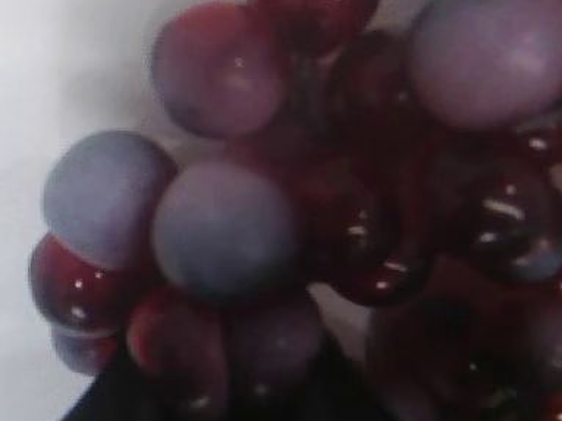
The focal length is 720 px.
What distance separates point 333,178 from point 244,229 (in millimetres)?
16

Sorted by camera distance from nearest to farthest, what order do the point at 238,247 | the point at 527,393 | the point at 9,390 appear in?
the point at 238,247 → the point at 527,393 → the point at 9,390

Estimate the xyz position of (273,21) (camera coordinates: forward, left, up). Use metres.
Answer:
(0.101, 0.001, 0.027)

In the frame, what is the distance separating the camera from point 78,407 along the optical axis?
0.087m

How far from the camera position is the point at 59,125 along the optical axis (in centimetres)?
12.3

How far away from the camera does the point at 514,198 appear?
95mm

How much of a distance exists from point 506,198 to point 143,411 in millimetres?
52

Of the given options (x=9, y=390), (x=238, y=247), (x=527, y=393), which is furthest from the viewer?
(x=9, y=390)

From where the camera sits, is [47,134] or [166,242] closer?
[166,242]

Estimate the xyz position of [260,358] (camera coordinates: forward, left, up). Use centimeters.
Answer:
(9.3, 0.3, -1.9)

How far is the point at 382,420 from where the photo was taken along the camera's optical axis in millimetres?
87

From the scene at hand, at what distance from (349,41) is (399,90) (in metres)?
0.012

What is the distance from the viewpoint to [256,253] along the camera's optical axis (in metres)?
0.089

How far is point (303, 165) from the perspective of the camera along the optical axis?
9.9 cm

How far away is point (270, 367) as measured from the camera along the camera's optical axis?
0.093 metres

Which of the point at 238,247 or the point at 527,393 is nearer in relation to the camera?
the point at 238,247

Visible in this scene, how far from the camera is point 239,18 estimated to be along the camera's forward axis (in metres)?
0.097

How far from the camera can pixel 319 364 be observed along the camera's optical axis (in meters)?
0.098

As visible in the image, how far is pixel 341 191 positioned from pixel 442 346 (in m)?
0.033

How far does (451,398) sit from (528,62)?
5.3cm

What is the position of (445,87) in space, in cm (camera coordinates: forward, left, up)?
(9.1, -2.0, 1.5)

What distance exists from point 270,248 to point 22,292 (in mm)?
64
